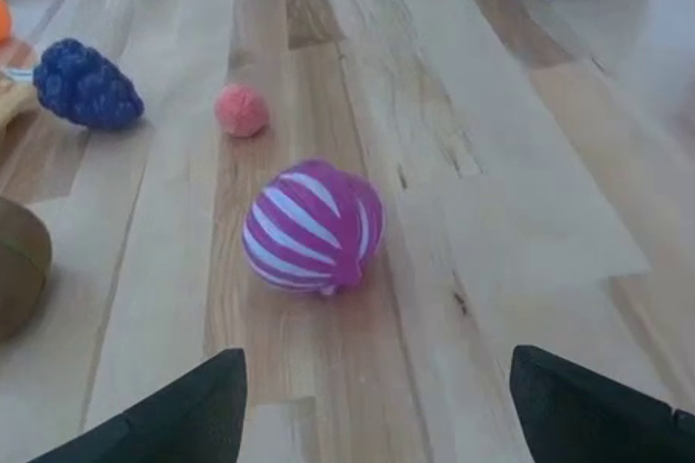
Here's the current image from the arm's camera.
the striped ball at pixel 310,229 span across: 4.7 cm
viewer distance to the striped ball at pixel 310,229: 17.4 cm
